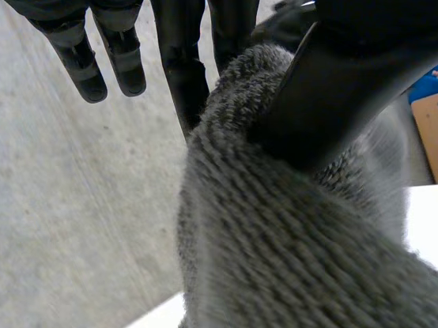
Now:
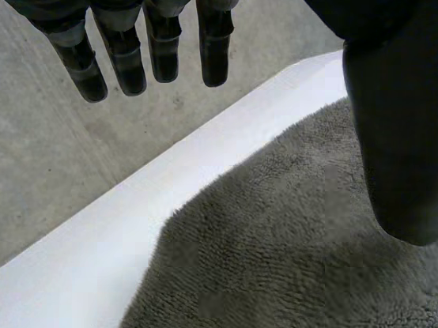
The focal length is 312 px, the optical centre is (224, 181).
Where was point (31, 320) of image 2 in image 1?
out of view
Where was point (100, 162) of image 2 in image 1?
[143, 289]
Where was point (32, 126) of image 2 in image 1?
[97, 262]
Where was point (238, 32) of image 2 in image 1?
hidden
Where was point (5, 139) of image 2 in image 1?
[77, 272]
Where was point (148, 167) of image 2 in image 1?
[181, 296]
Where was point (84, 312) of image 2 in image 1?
out of view
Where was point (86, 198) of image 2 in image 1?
[128, 319]
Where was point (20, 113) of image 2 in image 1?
[91, 252]
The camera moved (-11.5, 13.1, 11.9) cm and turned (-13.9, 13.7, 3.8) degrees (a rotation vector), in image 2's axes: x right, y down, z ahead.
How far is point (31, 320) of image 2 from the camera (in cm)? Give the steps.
Match in image 1: out of view, so can't triangulate
Depth by eye ≈ 32.5 cm
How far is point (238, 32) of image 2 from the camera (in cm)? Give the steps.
Match in image 1: hidden, so can't triangulate
Depth by eye ≈ 77.3 cm
